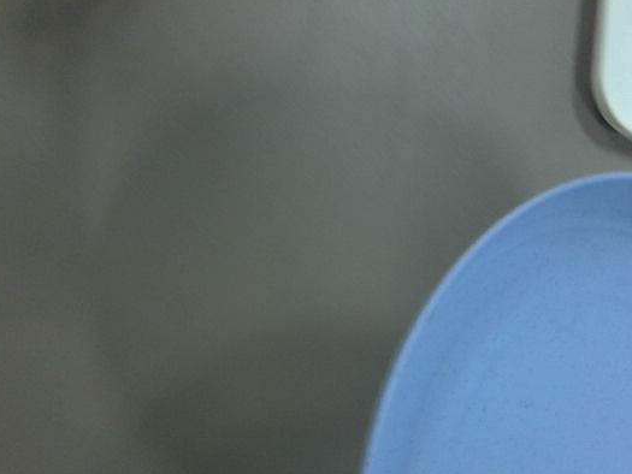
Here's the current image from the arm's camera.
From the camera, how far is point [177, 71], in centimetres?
25.9 cm
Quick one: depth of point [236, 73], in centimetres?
26.8 cm
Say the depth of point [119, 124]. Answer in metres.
0.249 m
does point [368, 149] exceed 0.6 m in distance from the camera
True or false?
false
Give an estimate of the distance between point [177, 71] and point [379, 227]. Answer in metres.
0.123 m
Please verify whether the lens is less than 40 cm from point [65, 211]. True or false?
true
